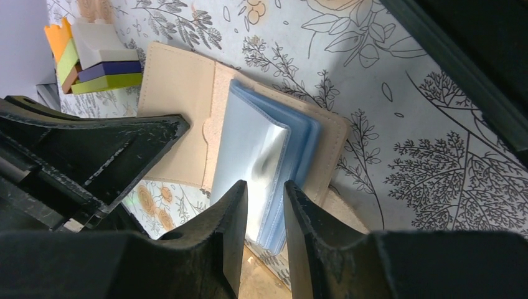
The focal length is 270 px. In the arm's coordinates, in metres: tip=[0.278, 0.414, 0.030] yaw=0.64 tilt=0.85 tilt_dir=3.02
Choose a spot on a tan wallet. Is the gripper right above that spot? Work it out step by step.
Tan wallet: pixel (185, 79)
Where the gripper would land: (270, 182)
Error right in the picture ≈ -0.084 m
Error up in the picture ≈ 0.054 m
Picture right, in the arm's axes = (cos(yaw), sin(yaw)) = (cos(0.64), sin(0.64)) = (0.802, 0.597)
Picture up, in the arm's axes = (-sin(yaw), cos(yaw)) = (-0.597, 0.802)
Move = error right × picture right + error up × picture up = -0.084 × (0.802, 0.597) + 0.054 × (-0.597, 0.802) = (-0.100, -0.007) m
Goal = tip + move = (0.278, 0.414) + (-0.100, -0.007) = (0.178, 0.407) m
Distance to move = √((-0.100)² + (-0.007)²) = 0.100 m
Lined up (within 0.02 m)? 0.100 ≥ 0.02, so no
